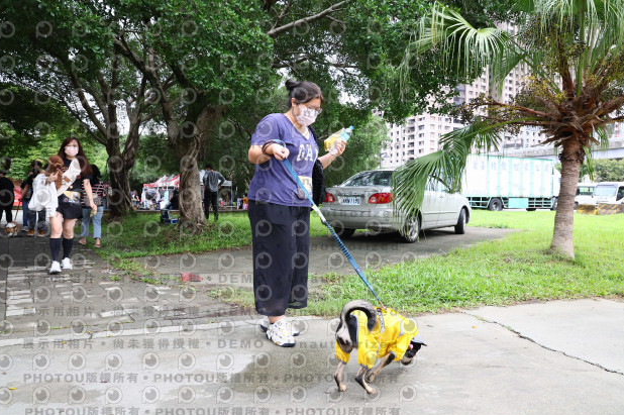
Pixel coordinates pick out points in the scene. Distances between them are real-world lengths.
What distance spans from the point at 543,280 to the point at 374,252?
2846 millimetres

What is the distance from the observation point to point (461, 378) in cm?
274

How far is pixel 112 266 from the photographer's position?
6.57 m

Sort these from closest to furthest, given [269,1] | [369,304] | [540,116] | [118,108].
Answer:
[369,304] < [540,116] < [269,1] < [118,108]

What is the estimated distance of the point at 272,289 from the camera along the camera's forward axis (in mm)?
3354

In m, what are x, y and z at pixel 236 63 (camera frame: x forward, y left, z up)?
(7.25, 1.23, 2.35)

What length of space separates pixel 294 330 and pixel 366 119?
9.87 metres

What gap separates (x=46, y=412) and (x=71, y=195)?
4.41m

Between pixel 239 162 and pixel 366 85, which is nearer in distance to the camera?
pixel 366 85

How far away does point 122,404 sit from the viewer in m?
2.35

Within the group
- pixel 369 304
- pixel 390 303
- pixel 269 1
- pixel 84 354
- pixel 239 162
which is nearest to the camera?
pixel 369 304

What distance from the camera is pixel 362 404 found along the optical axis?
7.93 feet

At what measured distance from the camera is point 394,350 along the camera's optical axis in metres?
2.54

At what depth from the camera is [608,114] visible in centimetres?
645

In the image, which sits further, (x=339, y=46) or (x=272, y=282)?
(x=339, y=46)

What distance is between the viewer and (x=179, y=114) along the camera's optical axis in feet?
66.2

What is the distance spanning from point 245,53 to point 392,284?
4.63 meters

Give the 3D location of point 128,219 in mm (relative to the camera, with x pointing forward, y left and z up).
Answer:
(16112, 6654, -439)

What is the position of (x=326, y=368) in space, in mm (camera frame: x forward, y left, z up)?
(2907, -95, -1046)

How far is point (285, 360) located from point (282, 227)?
3.07 feet

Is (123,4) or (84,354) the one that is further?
(123,4)

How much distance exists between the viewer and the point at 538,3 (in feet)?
18.4

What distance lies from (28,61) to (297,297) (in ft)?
25.5
